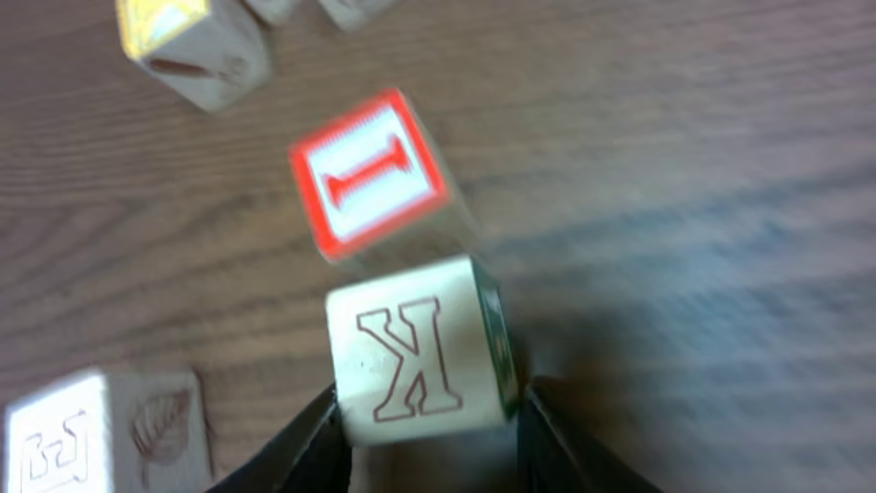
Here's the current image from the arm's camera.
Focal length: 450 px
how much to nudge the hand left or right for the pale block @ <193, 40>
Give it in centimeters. Probably 7.2cm left.
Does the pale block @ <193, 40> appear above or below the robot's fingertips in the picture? In the picture, the pale block @ <193, 40> is above the robot's fingertips.
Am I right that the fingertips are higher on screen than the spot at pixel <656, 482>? Yes.
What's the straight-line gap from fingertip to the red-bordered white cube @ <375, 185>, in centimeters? It's 4.9cm.
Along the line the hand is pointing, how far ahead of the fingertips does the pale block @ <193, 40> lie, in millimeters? 72mm.
